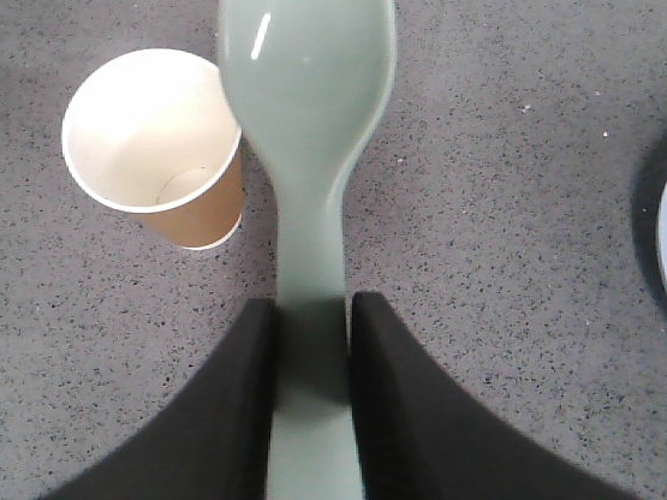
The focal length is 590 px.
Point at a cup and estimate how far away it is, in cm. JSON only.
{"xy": [150, 132], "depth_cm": 36.3}
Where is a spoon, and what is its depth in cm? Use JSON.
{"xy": [305, 4], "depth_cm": 15.6}
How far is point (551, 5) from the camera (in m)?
0.473
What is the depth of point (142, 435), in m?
0.071
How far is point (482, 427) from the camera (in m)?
0.073
